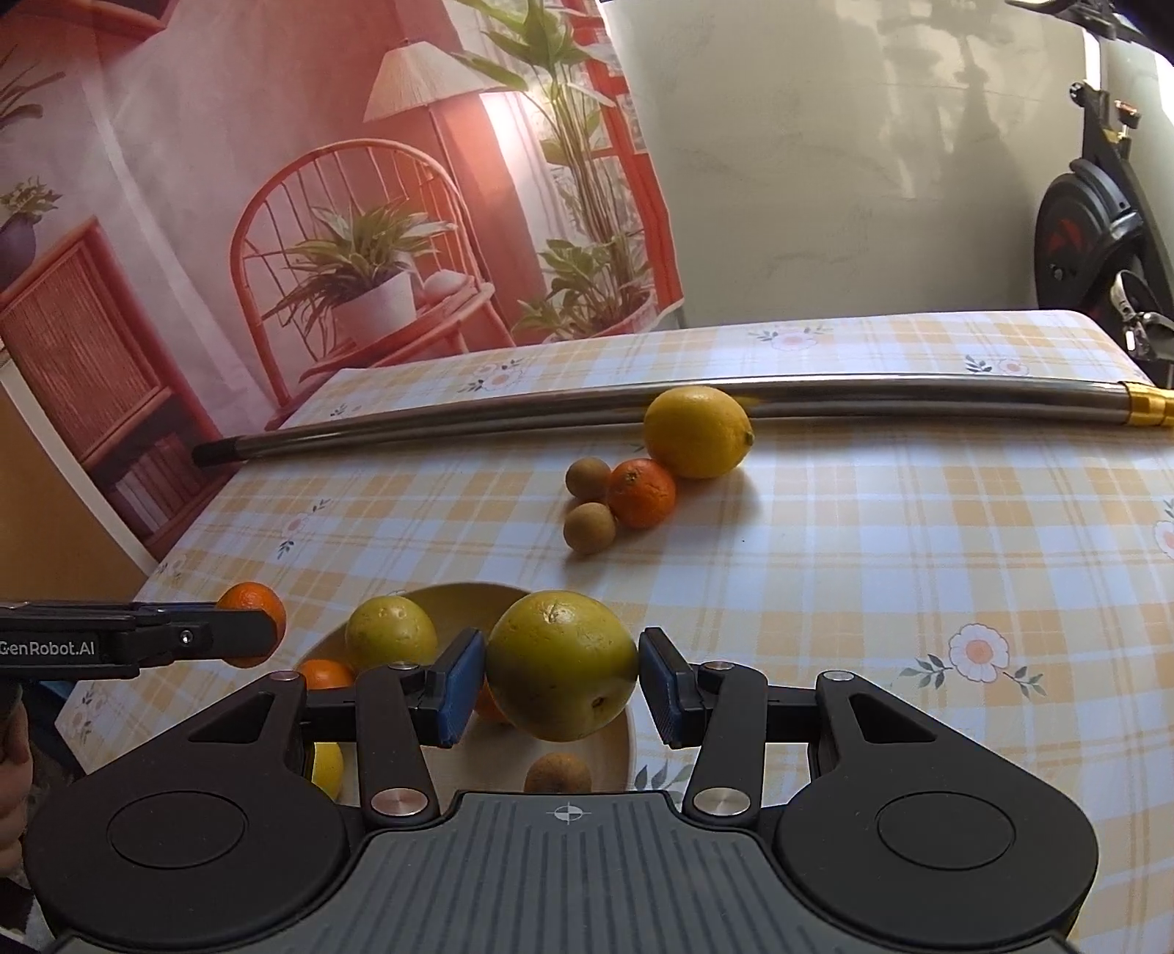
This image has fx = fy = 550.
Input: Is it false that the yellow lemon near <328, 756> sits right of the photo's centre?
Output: yes
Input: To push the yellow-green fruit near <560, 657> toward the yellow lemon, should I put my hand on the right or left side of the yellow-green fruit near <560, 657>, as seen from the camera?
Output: right
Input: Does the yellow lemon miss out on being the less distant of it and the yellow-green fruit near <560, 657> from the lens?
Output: yes
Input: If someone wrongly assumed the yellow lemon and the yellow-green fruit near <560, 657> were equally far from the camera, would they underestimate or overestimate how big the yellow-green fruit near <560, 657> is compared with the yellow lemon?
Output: overestimate
